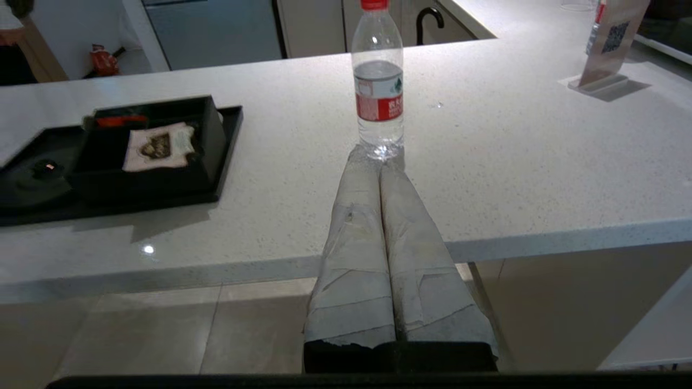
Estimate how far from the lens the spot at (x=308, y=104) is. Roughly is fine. Roughly 0.64 m
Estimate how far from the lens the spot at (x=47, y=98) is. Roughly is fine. Roughly 0.76 m
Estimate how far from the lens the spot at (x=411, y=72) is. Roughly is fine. Roughly 0.71 m
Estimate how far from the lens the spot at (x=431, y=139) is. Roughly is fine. Roughly 0.52 m
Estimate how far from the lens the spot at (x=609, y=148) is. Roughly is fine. Roughly 0.47 m
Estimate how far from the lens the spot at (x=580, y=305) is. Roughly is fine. Roughly 0.69 m
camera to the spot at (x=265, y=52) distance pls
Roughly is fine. Roughly 1.92 m
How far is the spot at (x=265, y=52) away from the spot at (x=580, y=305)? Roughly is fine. Roughly 1.84 m
